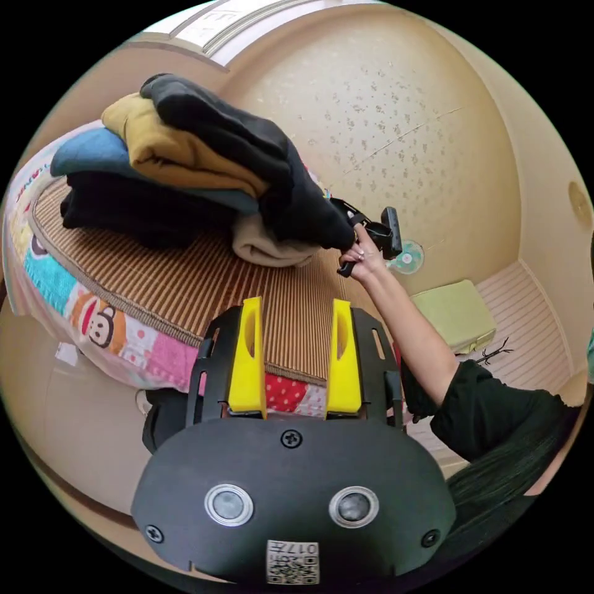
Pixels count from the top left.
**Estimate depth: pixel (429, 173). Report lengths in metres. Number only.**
1.26

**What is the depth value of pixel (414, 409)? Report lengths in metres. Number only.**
0.75

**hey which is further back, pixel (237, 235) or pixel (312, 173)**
pixel (312, 173)

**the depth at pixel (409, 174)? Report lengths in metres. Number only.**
1.31

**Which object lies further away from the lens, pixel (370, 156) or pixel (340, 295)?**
pixel (370, 156)

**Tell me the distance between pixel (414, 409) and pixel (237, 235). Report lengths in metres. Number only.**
1.15

